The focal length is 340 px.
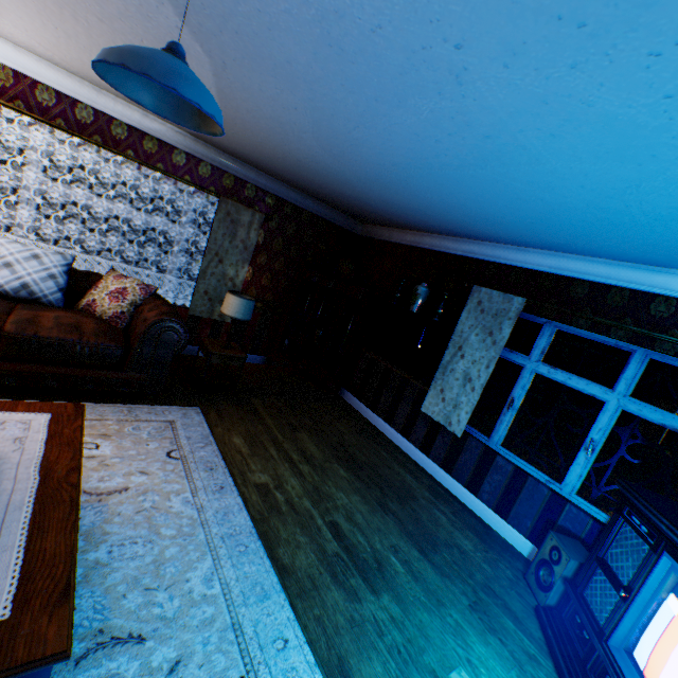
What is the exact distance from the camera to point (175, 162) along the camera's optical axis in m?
4.73

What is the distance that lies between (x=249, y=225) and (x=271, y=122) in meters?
2.53

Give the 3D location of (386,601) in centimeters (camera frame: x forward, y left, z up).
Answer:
(254, -35, -196)

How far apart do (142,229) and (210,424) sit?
389 inches

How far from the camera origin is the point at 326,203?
19.6ft

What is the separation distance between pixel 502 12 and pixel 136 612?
3235mm

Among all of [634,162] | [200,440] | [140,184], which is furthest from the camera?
[140,184]

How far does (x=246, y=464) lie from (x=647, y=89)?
3809 millimetres

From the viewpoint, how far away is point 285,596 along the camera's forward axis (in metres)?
2.26

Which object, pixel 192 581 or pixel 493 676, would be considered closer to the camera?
pixel 192 581

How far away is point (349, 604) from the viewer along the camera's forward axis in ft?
7.89

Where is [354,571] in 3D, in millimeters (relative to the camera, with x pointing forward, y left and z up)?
(2693, -122, -1847)

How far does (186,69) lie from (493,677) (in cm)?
380

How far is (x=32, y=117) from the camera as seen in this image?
378 centimetres

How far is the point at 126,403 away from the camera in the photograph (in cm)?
379

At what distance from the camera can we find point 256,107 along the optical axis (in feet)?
9.39

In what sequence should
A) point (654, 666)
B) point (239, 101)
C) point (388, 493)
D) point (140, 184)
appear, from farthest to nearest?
point (140, 184) > point (388, 493) > point (239, 101) > point (654, 666)

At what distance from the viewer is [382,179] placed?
3.53 m

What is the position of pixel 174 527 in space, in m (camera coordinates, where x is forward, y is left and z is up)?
(2.46, 1.19, -1.36)

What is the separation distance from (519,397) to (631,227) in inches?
87.3

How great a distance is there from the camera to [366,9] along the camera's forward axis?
4.65 feet

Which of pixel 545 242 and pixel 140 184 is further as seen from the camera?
pixel 140 184

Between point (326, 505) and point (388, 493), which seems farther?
point (388, 493)
